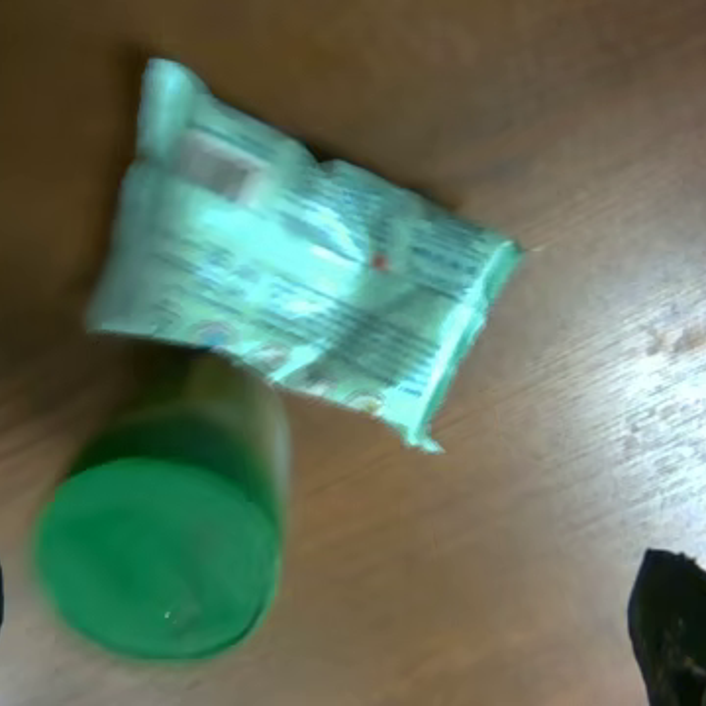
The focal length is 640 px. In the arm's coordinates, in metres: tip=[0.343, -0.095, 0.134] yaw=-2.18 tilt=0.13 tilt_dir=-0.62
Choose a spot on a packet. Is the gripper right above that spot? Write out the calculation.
Packet: pixel (291, 265)
Spot straight below the gripper: (301, 358)
Error right in the image: about -0.004 m
Error up in the image: about 0.028 m
Image right, in the arm's axes = (cos(yaw), sin(yaw)) = (cos(-2.18), sin(-2.18)) = (-0.572, -0.820)
Image up, in the arm's axes = (-sin(yaw), cos(yaw)) = (0.820, -0.572)
Move = error right * image right + error up * image up = -0.004 * (-0.572, -0.820) + 0.028 * (0.820, -0.572) = (0.025, -0.013) m
Target = tip + move = (0.343, -0.095) + (0.025, -0.013) = (0.368, -0.108) m
Length of the move = sqrt(0.025^2 + (-0.013)^2) = 0.028 m
Lined up (within 0.02 m)? 0.028 >= 0.02, so no
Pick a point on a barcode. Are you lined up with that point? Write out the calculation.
Barcode: pixel (216, 167)
Spot straight below the gripper: (301, 358)
Error right in the image: about -0.026 m
Error up in the image: about 0.057 m
Image right, in the arm's axes = (cos(yaw), sin(yaw)) = (cos(-2.18), sin(-2.18)) = (-0.572, -0.820)
Image up, in the arm's axes = (-sin(yaw), cos(yaw)) = (0.820, -0.572)
Move = error right * image right + error up * image up = -0.026 * (-0.572, -0.820) + 0.057 * (0.820, -0.572) = (0.062, -0.011) m
Target = tip + move = (0.343, -0.095) + (0.062, -0.011) = (0.405, -0.106) m
Length of the move = sqrt(0.062^2 + (-0.011)^2) = 0.063 m
Lined up (within 0.02 m)? 0.063 >= 0.02, so no
